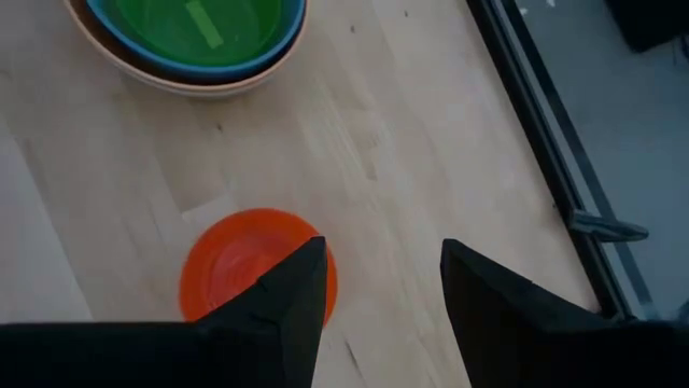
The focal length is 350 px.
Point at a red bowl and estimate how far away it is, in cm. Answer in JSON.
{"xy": [239, 273], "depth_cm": 30.3}
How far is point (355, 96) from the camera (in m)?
0.367
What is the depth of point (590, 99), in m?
1.475
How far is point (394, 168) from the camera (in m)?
0.369
